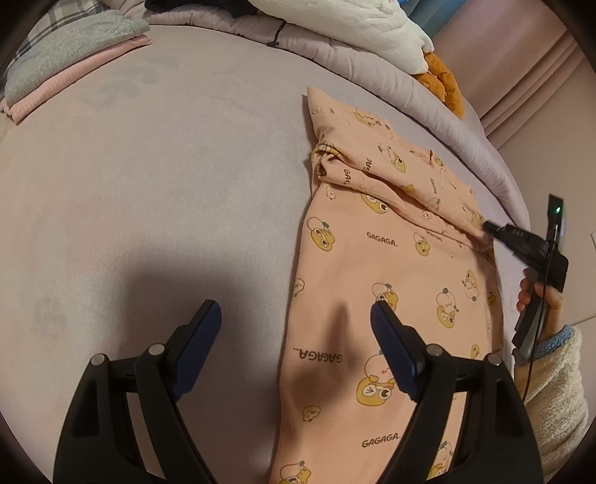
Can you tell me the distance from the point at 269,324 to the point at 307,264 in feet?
0.14

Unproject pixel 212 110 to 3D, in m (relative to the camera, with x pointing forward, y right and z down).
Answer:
(0.176, -0.079, -0.126)

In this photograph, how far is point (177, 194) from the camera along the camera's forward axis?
13.3cm

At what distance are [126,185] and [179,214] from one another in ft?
0.16

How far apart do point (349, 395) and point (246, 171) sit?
171 mm

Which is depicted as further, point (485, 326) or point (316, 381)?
point (485, 326)

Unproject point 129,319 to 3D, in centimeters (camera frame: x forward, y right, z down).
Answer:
(9.2, -8.8, 3.9)

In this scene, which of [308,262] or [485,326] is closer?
[308,262]

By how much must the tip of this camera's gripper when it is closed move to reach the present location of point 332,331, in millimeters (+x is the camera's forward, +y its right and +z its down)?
(1, 22, 18)

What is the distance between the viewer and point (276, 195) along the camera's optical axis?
16.4cm

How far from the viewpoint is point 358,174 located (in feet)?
0.60

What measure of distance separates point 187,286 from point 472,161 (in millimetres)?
608

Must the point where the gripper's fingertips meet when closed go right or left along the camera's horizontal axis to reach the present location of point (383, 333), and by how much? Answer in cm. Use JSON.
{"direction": "right", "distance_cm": 4.1}

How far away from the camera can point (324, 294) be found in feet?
0.46

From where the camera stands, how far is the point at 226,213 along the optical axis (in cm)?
14.1

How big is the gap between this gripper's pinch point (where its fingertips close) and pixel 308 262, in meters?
0.03

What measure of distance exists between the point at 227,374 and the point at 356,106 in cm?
36.5

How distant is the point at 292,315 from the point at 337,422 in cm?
7.5

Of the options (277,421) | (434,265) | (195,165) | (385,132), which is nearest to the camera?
(277,421)

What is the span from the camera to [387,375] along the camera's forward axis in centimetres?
13.3

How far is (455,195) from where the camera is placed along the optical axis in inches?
11.24

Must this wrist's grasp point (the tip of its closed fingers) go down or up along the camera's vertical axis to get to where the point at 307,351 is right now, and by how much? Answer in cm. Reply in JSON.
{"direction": "down", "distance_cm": 2.6}

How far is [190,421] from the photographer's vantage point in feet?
0.27

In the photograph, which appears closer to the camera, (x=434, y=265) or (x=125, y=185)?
(x=125, y=185)

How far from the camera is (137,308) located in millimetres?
97

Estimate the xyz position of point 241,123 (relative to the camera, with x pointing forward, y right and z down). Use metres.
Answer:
(0.182, -0.050, -0.111)

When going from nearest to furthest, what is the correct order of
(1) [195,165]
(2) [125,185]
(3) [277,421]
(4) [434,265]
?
(3) [277,421] → (2) [125,185] → (1) [195,165] → (4) [434,265]
